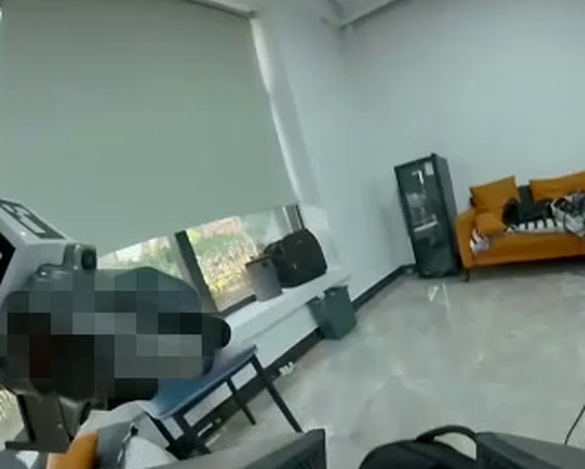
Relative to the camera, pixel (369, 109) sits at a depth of 319.0 centimeters.
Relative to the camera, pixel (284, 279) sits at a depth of 217.5 centimeters.
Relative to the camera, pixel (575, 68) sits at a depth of 154.7 centimeters.
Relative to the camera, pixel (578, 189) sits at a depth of 154.0 centimeters.
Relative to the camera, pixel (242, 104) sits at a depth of 234.9 centimeters.
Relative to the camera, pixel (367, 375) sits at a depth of 129.3 centimeters.
